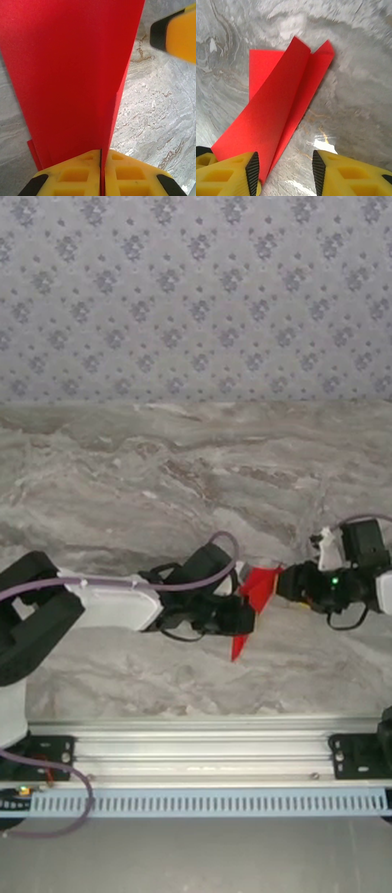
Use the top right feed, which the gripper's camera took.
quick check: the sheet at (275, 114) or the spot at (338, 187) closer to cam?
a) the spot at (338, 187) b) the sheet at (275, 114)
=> a) the spot at (338, 187)
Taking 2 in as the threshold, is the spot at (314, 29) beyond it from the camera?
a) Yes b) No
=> a) Yes
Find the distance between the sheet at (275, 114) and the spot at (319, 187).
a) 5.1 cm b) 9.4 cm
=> a) 5.1 cm
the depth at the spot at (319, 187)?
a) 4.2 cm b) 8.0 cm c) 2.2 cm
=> b) 8.0 cm
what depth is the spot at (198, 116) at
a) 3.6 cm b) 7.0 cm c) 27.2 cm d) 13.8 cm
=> c) 27.2 cm
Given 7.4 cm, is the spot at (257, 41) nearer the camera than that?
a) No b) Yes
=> a) No
